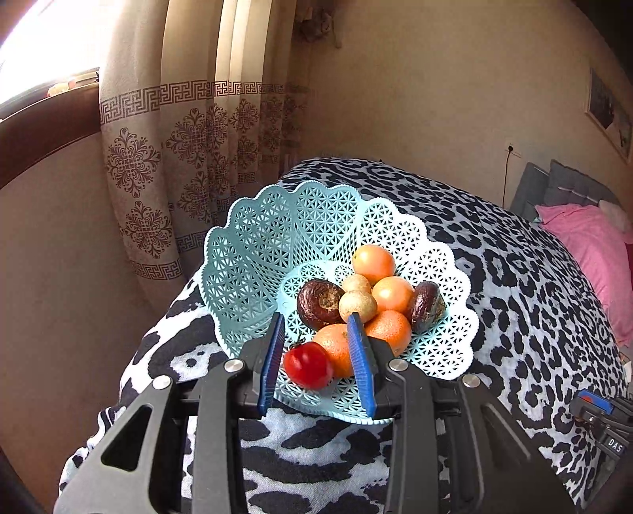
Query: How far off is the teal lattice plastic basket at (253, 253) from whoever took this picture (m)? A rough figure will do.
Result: 0.20 metres
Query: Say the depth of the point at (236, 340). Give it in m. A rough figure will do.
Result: 0.13 metres
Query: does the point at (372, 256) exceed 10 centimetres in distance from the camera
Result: yes
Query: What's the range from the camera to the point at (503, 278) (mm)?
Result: 266 millimetres
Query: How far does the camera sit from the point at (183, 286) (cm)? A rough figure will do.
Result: 57 centimetres
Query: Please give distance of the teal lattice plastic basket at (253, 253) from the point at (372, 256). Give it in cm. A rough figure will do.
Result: 10 centimetres
